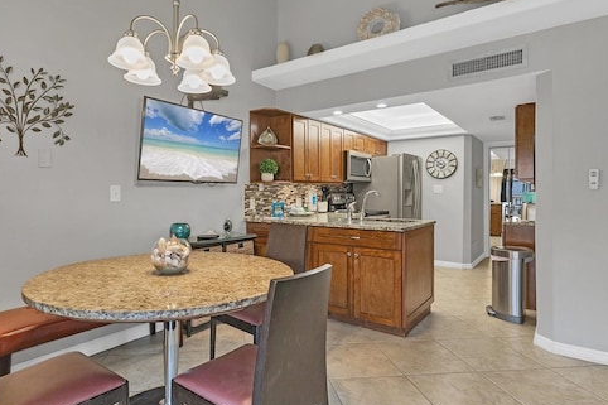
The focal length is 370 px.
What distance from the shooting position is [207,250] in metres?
3.18

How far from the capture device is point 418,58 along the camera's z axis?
11.5 feet

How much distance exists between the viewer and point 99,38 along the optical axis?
2.66 m

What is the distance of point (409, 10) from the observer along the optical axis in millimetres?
3546

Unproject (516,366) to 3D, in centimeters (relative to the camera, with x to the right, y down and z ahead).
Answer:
(146, 114, 273)

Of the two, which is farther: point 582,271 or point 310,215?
point 310,215

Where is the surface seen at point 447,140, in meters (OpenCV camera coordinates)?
(2.33, -1.03, 6.28)

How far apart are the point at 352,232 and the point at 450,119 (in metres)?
2.36

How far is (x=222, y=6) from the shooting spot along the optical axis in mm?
3763

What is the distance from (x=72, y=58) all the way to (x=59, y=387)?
228 centimetres

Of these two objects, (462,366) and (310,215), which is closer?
(462,366)

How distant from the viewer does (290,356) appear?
1286 mm

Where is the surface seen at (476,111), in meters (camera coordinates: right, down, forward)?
(1.93, -1.04, 4.35)

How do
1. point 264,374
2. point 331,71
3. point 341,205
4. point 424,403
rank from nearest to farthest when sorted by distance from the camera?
point 264,374, point 424,403, point 331,71, point 341,205

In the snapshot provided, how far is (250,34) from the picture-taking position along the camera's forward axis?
13.5 ft

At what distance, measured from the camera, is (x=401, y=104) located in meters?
3.94

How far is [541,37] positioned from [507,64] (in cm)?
27

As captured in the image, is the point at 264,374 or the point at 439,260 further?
the point at 439,260

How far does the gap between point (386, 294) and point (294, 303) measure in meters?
2.19

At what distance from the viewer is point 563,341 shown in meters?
2.93

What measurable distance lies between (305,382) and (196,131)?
2570 millimetres

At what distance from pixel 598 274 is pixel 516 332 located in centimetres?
89

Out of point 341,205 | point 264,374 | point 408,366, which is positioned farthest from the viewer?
point 341,205
